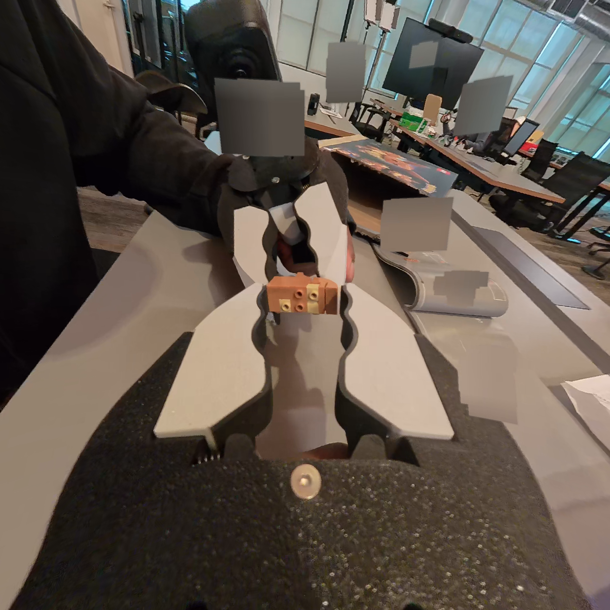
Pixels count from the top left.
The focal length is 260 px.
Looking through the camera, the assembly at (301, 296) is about 13.7 cm away.
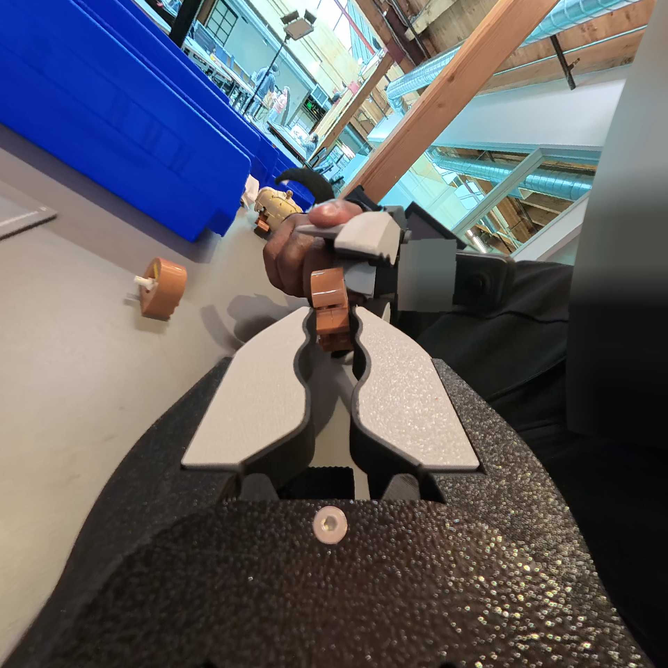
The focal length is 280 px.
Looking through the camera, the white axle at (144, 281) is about 18.6 cm away.
